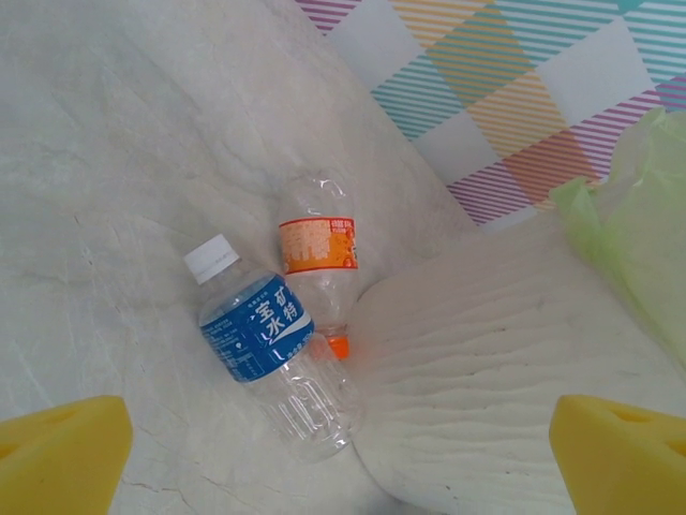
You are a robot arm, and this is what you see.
When it comes to actual width, the wider of the blue-labelled bottle located at (255, 326) and the orange-label bottle located at (315, 244) is the blue-labelled bottle.
to get centred horizontally in the frame, the white cap located at (215, 254) needs to go right.
In this shot, the vertical image direction of the blue-labelled bottle located at (255, 326) with respect to the orange-label bottle located at (315, 244) is down.
